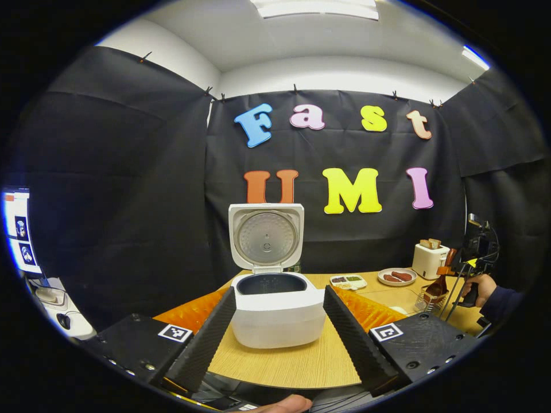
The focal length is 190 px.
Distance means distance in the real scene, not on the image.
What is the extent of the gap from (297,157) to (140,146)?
916 millimetres

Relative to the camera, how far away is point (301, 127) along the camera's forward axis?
3.591ft

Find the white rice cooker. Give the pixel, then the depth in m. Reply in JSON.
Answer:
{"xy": [278, 313], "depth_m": 0.294}

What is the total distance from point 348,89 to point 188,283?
1904mm

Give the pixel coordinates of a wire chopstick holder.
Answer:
(431, 299)

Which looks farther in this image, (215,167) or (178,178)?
(215,167)

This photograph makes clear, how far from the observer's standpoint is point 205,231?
107.7cm

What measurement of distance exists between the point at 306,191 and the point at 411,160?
77.8cm

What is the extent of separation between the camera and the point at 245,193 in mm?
1118

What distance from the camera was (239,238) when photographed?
0.557 m

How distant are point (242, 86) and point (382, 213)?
1916mm

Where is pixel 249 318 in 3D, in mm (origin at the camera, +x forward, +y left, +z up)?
(293, 54, -248)

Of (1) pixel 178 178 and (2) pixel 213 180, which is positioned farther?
(2) pixel 213 180

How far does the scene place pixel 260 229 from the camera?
1.848 feet

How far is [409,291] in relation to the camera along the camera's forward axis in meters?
0.533

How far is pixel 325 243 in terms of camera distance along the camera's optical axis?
1016 mm

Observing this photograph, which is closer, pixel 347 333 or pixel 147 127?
pixel 347 333

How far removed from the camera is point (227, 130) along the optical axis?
3.749 ft

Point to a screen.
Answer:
(20, 230)

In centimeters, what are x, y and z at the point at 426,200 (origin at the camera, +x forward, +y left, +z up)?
(88.8, -97.6, 5.1)
